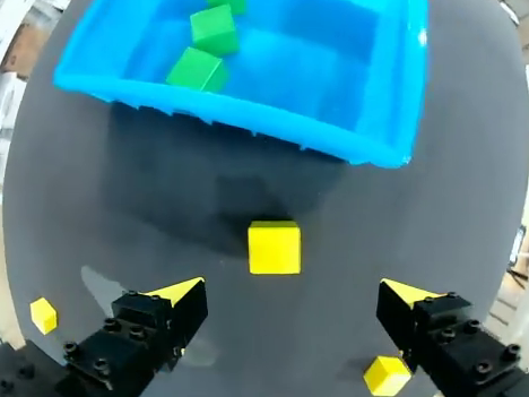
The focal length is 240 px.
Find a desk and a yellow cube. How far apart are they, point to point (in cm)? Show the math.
Desk: pixel (433, 204), depth ≈ 18.2 cm
Yellow cube: pixel (275, 246), depth ≈ 14.1 cm
Gap across the image ≈ 13.6 cm
Depth gap = 18.2 − 14.1 = 4.1 cm
Total distance = √(gap across the image² + depth gap²) = √(13.6² + 4.1²) = 14.2 cm
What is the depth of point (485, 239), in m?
0.190
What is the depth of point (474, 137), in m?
0.184
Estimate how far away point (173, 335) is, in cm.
6.7
